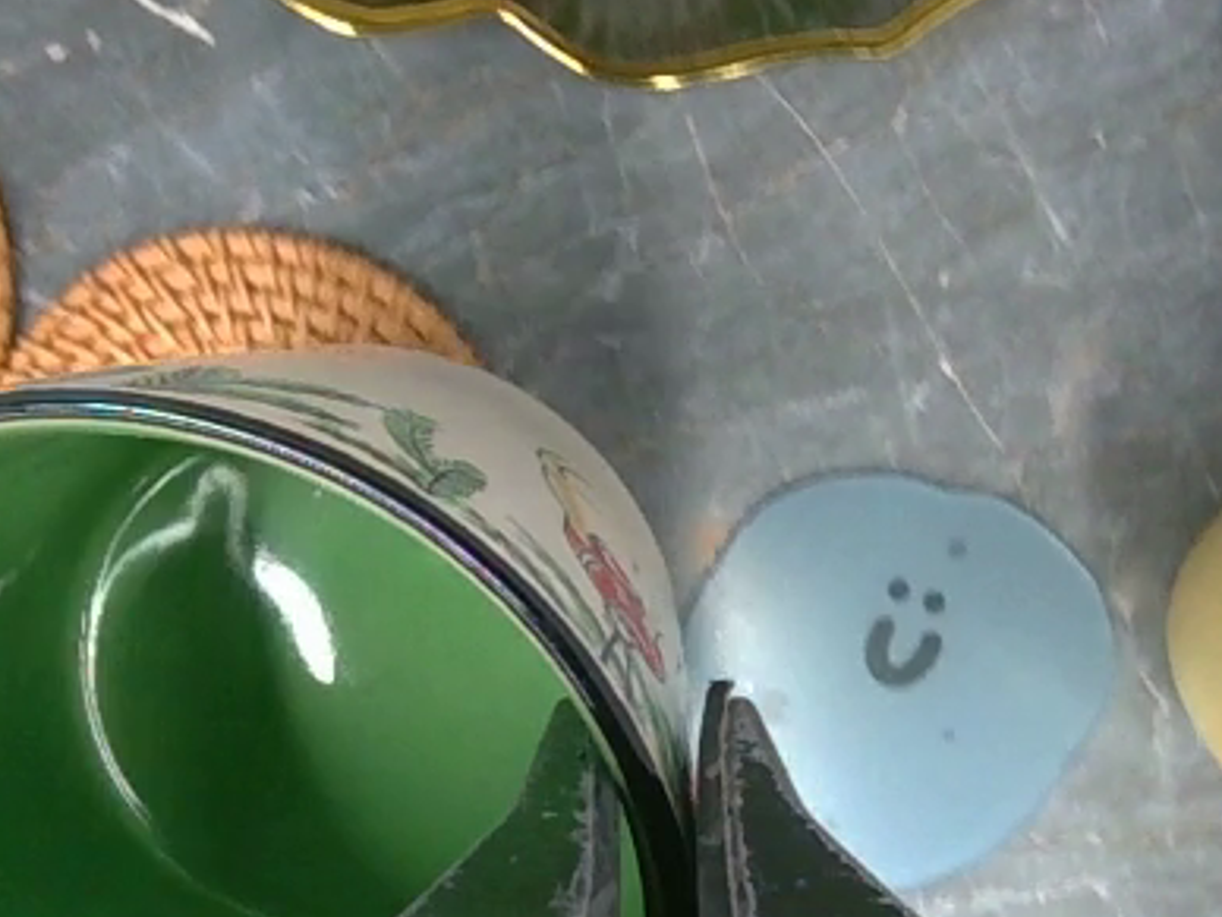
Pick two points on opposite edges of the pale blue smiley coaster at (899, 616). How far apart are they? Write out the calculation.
Physical span ≈ 8.2 cm
Opposite edges: (765, 505), (1050, 790)
Apparent span = √((1050 - 765)² + (790 - 505)²) = 403 px
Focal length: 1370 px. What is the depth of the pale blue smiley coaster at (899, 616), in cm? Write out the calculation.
Distance = focal length × physical span / apparent span = 1370 × 8.2 / 403 = 27.9 cm
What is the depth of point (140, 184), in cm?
25.0
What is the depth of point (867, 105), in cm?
25.7
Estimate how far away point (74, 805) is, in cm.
16.8
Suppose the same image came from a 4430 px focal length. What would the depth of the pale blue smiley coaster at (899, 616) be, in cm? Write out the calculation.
Distance = focal length × physical span / apparent span = 4430 × 8.2 / 403 = 90.1 cm
